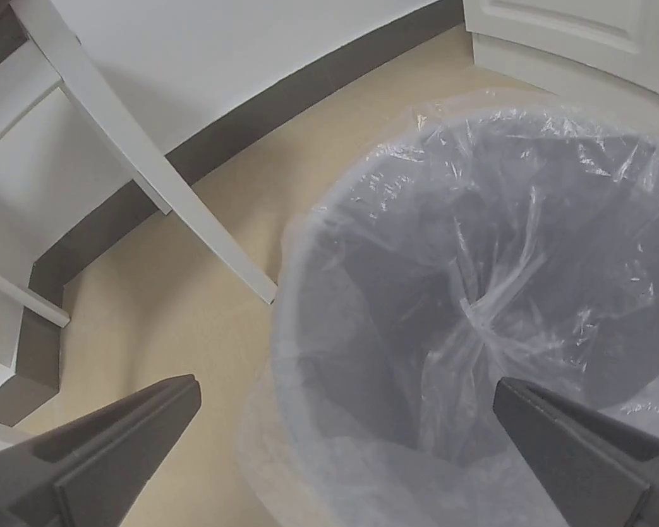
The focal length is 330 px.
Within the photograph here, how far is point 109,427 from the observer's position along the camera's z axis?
63 mm

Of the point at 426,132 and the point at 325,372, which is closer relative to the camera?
the point at 325,372

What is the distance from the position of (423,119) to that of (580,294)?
153 mm

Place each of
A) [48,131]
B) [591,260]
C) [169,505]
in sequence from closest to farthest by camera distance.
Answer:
[591,260] < [169,505] < [48,131]

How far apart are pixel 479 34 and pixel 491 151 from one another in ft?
1.91

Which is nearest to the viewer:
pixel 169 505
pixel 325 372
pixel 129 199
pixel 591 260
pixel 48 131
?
pixel 325 372

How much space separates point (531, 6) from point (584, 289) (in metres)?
0.52

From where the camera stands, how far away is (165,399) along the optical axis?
0.261 ft

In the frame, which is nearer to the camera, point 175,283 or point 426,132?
point 426,132

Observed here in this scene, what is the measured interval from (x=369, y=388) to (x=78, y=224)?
0.72 m

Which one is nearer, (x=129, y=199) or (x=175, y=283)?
(x=175, y=283)

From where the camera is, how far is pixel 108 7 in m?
0.39

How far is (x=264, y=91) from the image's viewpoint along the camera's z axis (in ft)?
2.11

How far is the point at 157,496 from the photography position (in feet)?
1.12

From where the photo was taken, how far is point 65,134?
0.48 m

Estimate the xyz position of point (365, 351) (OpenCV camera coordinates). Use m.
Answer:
(0.018, 0.045, 0.165)

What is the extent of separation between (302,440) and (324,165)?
1.725 ft

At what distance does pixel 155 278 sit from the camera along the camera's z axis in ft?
1.83

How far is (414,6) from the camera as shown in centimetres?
66.1

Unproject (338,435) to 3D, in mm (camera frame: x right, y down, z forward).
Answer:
(3, 63, 113)

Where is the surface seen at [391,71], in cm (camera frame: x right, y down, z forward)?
(15.0, -46.5, 70.2)

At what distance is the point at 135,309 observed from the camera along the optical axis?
53.3 cm

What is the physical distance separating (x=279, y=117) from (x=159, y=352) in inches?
21.48
